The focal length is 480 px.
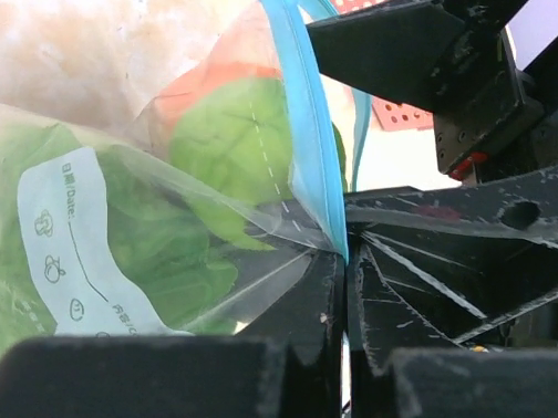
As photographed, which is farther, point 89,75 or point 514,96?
point 89,75

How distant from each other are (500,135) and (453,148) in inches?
0.96

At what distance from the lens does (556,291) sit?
0.390ft

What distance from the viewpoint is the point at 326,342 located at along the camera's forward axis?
0.076 m

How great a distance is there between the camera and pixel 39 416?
0.034 metres

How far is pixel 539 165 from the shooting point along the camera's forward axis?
0.471 ft

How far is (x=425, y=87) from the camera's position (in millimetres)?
200

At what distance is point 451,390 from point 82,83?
1.184ft

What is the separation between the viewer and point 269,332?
82 mm

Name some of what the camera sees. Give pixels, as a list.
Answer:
- orange (215, 76)
- green lime (226, 143)
- zipper (302, 115)

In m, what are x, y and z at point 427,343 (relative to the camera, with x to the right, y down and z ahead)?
(0.024, 0.022, 0.076)

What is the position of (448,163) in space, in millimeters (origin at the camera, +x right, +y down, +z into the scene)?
(70, -19, 188)

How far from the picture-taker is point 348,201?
13.5 cm

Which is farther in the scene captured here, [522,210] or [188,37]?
[188,37]

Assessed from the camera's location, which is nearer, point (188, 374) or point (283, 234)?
point (188, 374)

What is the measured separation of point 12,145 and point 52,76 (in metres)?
0.055

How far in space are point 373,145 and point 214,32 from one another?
0.693 ft

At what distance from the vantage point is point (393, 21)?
0.176 meters
